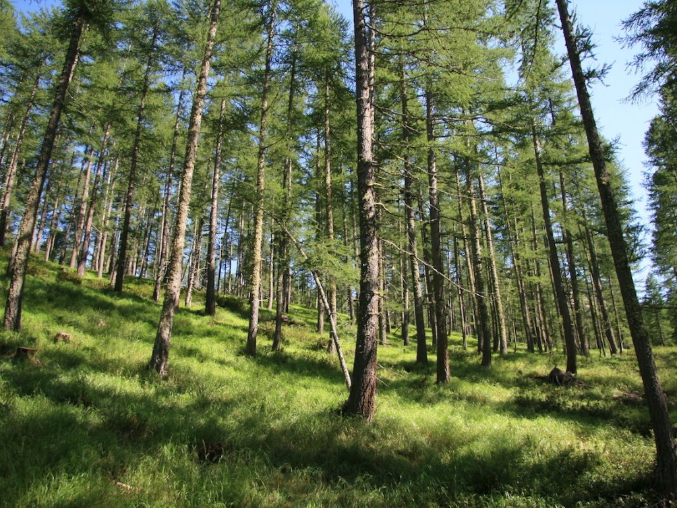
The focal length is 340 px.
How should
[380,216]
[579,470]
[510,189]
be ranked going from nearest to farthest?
[579,470] < [510,189] < [380,216]

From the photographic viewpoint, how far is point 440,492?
15.2ft

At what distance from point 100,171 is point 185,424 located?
24.0m

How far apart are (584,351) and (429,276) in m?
13.3

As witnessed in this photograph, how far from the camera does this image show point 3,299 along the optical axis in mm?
11502

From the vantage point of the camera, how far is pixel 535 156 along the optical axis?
18.2 meters

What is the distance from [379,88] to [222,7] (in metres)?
7.20

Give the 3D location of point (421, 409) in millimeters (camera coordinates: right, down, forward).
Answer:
(2234, 4207, 9278)

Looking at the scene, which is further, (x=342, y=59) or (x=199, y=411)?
(x=342, y=59)

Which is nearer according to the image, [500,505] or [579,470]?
[500,505]

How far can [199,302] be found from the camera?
23915mm

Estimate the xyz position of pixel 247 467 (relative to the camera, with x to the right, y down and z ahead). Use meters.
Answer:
(-1.18, 2.77, 4.48)

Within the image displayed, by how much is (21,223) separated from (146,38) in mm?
13692

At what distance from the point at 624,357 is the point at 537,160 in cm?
1618

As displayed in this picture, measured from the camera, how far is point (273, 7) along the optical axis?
13314 millimetres

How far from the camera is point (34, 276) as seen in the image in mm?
15273

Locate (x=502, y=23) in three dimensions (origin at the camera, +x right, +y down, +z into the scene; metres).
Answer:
(3.78, -5.29, 7.88)

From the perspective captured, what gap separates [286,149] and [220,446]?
41.4 feet

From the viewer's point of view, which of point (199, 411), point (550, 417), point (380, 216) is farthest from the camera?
point (380, 216)

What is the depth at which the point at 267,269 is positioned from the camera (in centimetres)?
3879

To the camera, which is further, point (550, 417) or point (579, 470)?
point (550, 417)

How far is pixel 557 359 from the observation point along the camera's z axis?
776 inches

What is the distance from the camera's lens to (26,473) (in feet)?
11.2
